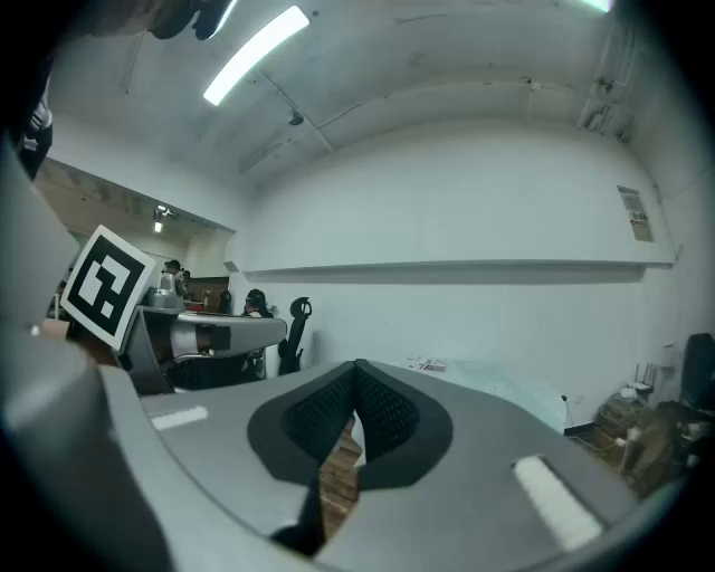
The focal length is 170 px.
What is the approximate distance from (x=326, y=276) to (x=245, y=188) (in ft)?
7.95

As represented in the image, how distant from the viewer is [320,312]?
1.81m

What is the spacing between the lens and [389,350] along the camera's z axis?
4.545ft

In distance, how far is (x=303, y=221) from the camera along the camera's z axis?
197.7 centimetres

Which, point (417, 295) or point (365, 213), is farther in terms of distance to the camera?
point (365, 213)

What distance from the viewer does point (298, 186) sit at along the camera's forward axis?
2171mm

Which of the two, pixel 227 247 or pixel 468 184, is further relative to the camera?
pixel 227 247

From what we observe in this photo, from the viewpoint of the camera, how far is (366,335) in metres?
1.51

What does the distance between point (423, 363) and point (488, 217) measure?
116.6 cm

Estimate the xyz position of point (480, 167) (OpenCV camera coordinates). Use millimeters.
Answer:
(1059, -991, 1093)

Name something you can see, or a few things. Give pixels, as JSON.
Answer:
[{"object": "table", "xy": [508, 389]}]

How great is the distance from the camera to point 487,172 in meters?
1.06

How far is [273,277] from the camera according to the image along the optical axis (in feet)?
7.57

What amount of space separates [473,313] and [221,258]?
4505 millimetres

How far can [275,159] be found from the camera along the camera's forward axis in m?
2.11

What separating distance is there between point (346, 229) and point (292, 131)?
1.67m

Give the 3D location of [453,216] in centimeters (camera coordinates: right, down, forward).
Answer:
(75.0, -52.0, 118.0)

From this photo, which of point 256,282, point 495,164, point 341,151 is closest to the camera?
point 495,164
